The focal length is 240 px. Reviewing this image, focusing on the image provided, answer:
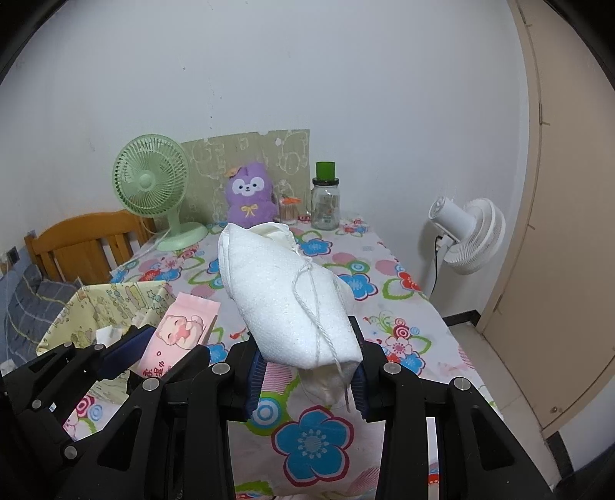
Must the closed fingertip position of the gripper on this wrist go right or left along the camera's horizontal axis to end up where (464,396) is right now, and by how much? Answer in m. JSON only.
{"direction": "right", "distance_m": 0.051}

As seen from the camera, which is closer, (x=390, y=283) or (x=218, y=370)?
(x=218, y=370)

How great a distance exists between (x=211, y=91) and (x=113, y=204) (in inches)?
20.87

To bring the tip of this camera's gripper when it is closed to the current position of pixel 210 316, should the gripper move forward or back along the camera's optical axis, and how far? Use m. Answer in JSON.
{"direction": "forward", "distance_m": 0.020}

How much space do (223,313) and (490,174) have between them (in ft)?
3.629

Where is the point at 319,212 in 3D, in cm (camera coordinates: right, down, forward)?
(3.7, -14.0, 63.7)

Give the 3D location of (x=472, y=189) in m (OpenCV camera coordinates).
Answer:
(0.697, -0.310, 0.770)

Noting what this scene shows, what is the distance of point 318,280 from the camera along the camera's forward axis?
98 mm

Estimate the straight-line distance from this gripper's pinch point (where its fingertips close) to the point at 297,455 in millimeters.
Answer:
163

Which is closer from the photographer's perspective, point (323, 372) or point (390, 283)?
point (323, 372)

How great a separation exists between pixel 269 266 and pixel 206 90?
0.732 m

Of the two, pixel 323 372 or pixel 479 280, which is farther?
pixel 479 280

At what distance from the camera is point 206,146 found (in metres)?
0.620

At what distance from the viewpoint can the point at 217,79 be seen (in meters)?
0.512

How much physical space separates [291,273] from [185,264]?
50.1 centimetres

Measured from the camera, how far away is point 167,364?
0.120 m

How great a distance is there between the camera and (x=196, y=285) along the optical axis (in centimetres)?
44.0

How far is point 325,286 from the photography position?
0.318 ft

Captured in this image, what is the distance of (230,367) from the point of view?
0.078 meters

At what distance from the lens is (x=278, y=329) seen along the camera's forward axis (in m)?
0.083

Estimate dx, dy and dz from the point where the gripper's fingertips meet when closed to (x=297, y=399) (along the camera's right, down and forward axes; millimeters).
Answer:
(-10, 119, 111)

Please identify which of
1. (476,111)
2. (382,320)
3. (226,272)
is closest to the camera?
(226,272)

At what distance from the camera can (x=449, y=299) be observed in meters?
1.068

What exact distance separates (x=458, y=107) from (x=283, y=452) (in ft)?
3.468

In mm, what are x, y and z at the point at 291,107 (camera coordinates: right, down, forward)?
(-41, -464, 592)

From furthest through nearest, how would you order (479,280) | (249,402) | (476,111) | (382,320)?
(479,280) > (476,111) > (382,320) > (249,402)

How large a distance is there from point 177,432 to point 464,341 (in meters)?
1.469
